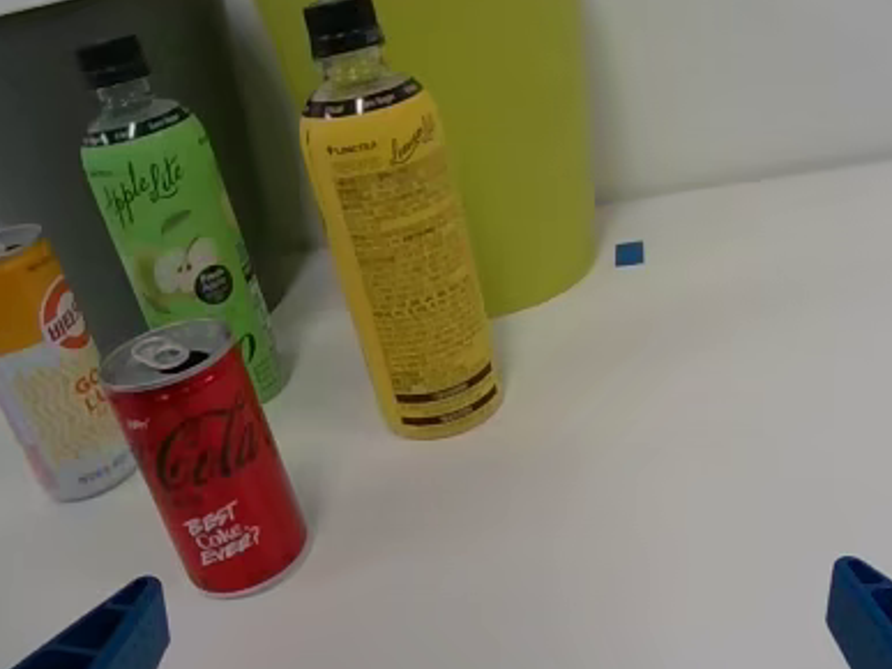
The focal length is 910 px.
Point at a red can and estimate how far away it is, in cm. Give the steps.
Position in the image: (206, 455)
Edges: (157, 331), (256, 589)
Apparent span = √((256 − 157)² + (589 − 331)²) = 276 px
True span ≈ 11.2 cm
Depth = focal length × true span ÷ apparent span = 910 × 11.2 ÷ 276 = 36.9 cm
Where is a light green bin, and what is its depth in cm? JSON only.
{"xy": [466, 88], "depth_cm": 48.7}
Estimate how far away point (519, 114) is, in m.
0.507
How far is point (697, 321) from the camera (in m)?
0.504
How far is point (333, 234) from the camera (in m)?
0.409
